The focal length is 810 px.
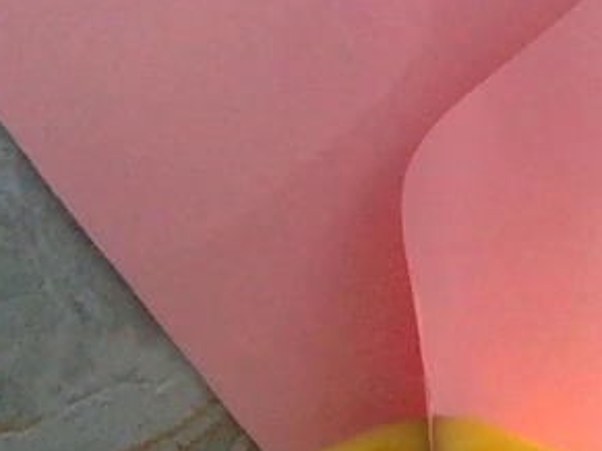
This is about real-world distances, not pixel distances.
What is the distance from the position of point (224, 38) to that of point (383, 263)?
3.4 cm

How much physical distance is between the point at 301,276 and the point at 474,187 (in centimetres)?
2.6

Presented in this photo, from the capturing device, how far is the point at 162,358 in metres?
0.096

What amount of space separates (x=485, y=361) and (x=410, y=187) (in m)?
0.025

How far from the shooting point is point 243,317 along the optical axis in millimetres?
98

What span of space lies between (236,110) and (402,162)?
2.2 cm

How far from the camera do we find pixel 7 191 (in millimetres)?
92

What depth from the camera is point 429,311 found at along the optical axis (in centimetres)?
10.4

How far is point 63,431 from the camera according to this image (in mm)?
93

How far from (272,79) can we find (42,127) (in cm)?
2.6

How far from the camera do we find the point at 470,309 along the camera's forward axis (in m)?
0.105

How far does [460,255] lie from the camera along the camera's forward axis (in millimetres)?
105

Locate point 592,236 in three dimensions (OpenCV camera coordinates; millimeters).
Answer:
(41, 2, 110)

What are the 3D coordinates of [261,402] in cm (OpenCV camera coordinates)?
(-0.4, 2.1, 9.9)

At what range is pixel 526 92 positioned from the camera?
4.27 inches

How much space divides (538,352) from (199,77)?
0.057 m

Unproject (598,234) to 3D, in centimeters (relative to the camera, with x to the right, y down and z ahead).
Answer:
(4.2, 0.1, 11.0)

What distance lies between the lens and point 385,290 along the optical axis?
4.04 inches
